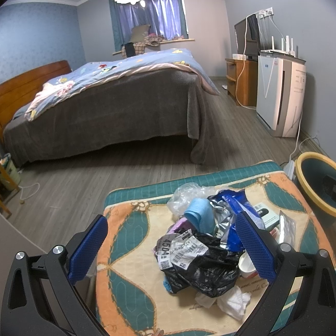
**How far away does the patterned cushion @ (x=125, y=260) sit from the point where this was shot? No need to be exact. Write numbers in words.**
Two hundred seventy-three millimetres.

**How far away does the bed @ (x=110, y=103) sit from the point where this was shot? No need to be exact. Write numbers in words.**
Seven hundred fifty millimetres.

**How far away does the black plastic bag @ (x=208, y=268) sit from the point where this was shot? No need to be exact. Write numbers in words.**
One hundred ninety-nine millimetres.

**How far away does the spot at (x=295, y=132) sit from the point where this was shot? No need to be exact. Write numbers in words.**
Eight hundred seventy millimetres.

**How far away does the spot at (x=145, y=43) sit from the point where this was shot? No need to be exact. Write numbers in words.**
Two thousand three hundred forty-six millimetres.

